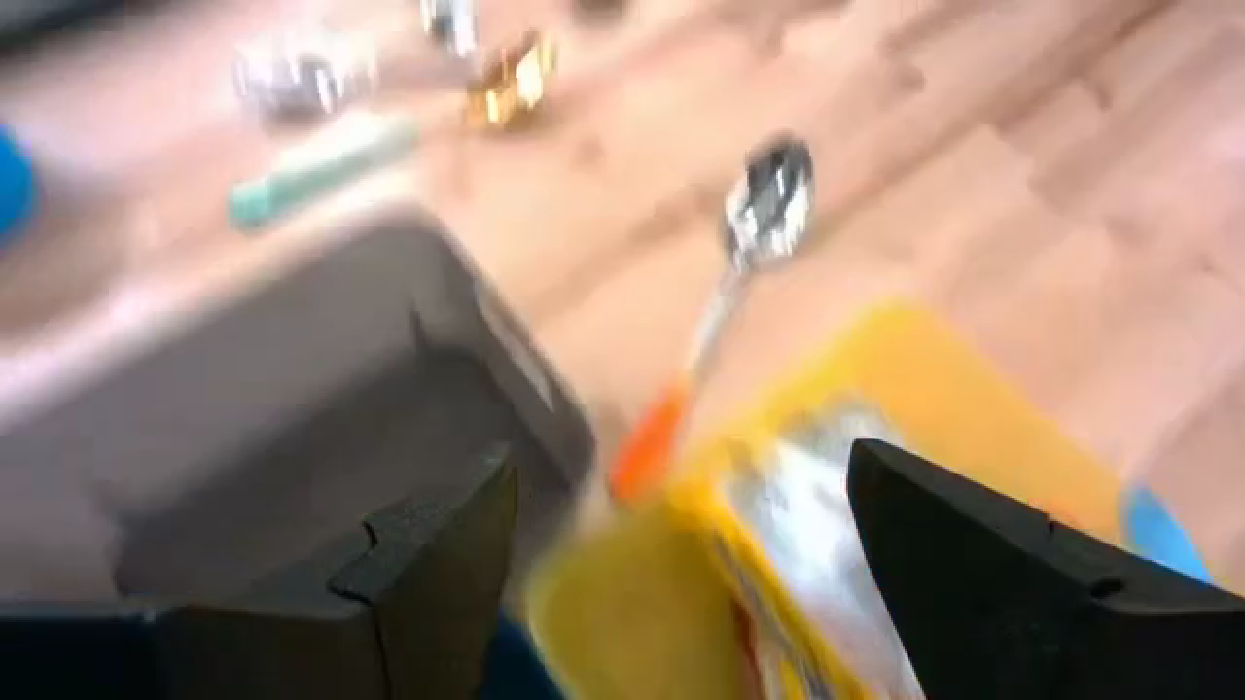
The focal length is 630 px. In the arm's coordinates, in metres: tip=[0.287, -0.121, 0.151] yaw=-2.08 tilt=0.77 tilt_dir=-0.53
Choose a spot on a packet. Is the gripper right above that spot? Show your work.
Packet: at (806, 508)
Going straight down, the gripper lands at: (652, 552)
Gap right in the image ≈ 0.053 m
Gap up in the image ≈ 0.014 m
Image right, in the arm's axes = (cos(yaw), sin(yaw)) = (cos(-2.08), sin(-2.08)) = (-0.487, -0.873)
Image up, in the arm's axes = (-sin(yaw), cos(yaw)) = (0.873, -0.487)
Move = gap right × image right + gap up × image up = 0.053 × (-0.487, -0.873) + 0.014 × (0.873, -0.487) = (-0.014, -0.053) m
Target = tip + move = (0.287, -0.121) + (-0.014, -0.053) = (0.273, -0.174) m
Distance to move = √((-0.014)² + (-0.053)²) = 0.055 m
Lined up (within 0.02 m)? 0.055 ≥ 0.02, so no
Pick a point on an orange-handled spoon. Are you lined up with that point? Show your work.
Orange-handled spoon: at (749, 222)
Going straight down, the gripper lands at: (652, 552)
Gap right in the image ≈ 0.055 m
Gap up in the image ≈ 0.170 m
Image right, in the arm's axes = (cos(yaw), sin(yaw)) = (cos(-2.08), sin(-2.08)) = (-0.487, -0.873)
Image up, in the arm's axes = (-sin(yaw), cos(yaw)) = (0.873, -0.487)
Move = gap right × image right + gap up × image up = 0.055 × (-0.487, -0.873) + 0.170 × (0.873, -0.487) = (0.122, -0.131) m
Target = tip + move = (0.287, -0.121) + (0.122, -0.131) = (0.409, -0.252) m
Distance to move = √(0.122² + (-0.131)²) = 0.179 m
Lined up (within 0.02 m)? 0.179 ≥ 0.02, so no
